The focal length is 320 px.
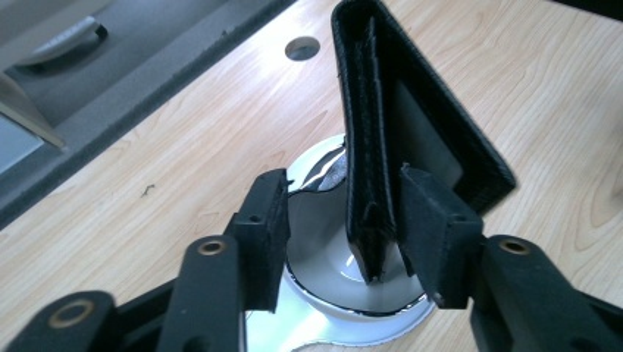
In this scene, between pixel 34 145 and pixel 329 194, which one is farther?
pixel 34 145

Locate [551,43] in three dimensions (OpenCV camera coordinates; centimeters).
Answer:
(28.7, -16.0, 37.9)

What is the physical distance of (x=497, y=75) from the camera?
0.367 m

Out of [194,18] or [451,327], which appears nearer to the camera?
[451,327]

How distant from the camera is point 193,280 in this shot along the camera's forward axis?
62 mm

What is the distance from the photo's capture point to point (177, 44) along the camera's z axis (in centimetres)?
144.0

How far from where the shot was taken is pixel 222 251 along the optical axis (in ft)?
0.229

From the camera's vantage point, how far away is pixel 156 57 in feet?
4.647

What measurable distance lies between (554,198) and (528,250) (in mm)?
286

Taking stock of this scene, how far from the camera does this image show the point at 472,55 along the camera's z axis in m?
0.388

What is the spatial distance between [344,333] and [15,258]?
1.204 ft

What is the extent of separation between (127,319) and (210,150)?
330 mm

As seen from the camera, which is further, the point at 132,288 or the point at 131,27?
the point at 131,27

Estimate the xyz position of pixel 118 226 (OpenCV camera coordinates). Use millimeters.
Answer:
(-213, 55, 348)

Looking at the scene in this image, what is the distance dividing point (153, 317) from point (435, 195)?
0.239 feet

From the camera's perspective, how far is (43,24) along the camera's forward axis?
0.967 metres

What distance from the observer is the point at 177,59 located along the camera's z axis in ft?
4.566

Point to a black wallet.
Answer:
(382, 147)
